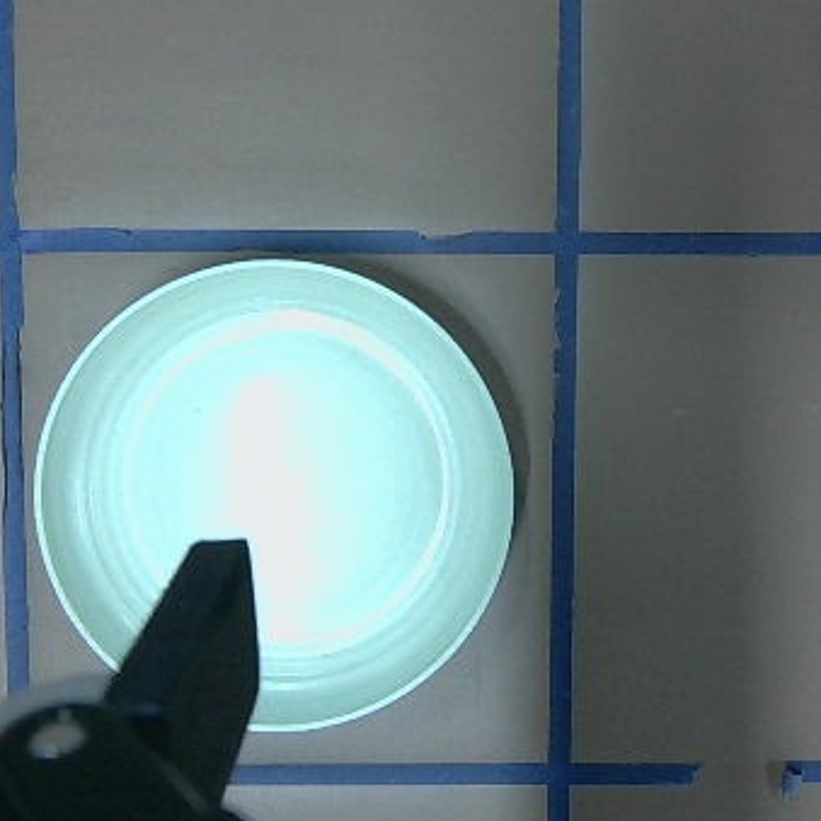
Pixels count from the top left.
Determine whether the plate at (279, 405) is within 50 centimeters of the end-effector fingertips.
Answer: Yes.
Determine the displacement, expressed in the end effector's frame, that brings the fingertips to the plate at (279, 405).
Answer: 11.7 centimeters left, 7.3 centimeters down, 31.3 centimeters forward.
